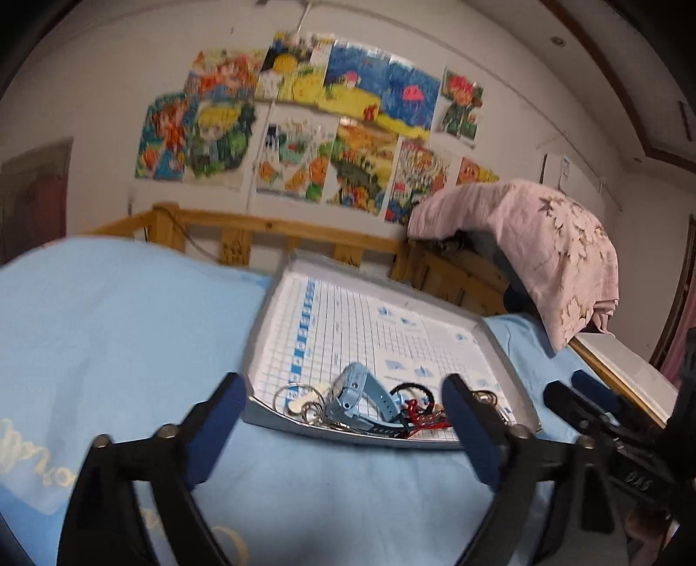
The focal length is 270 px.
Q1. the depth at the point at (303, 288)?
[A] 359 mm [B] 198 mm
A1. [A] 359 mm

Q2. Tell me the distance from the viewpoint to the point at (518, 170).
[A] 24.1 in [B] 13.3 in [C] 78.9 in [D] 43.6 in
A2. [D] 43.6 in

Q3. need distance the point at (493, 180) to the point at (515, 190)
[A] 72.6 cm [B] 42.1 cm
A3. [A] 72.6 cm

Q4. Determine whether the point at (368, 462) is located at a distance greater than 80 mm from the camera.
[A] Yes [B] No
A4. [A] Yes

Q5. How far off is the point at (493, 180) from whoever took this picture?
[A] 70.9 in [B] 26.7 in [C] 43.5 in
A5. [C] 43.5 in

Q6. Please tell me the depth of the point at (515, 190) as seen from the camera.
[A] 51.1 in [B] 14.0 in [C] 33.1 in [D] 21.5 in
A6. [D] 21.5 in

